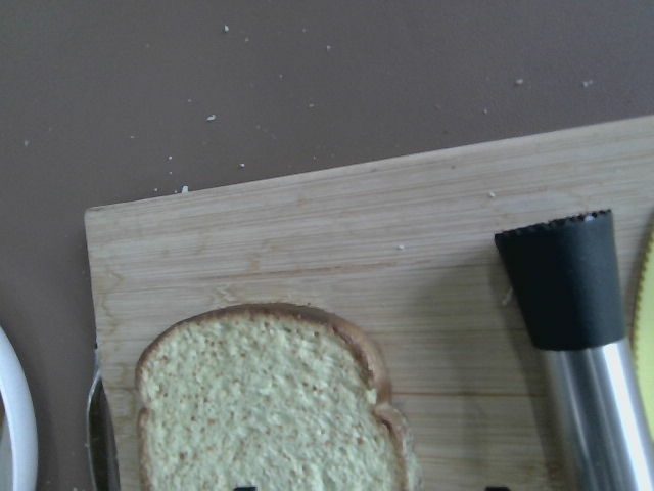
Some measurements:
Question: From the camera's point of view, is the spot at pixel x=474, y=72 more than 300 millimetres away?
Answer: No.

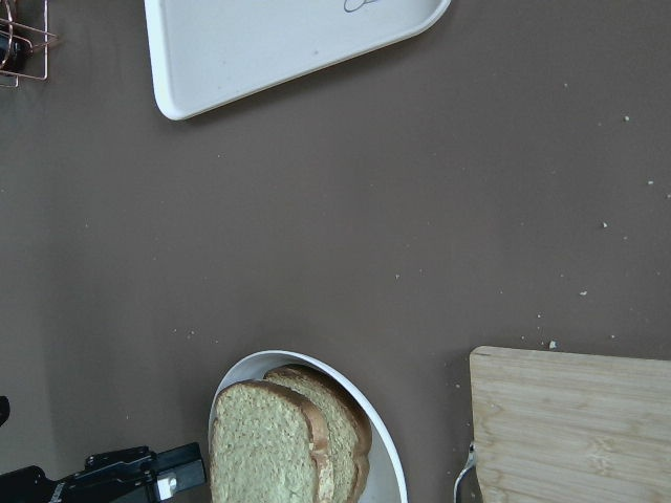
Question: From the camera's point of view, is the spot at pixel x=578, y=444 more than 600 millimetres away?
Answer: No.

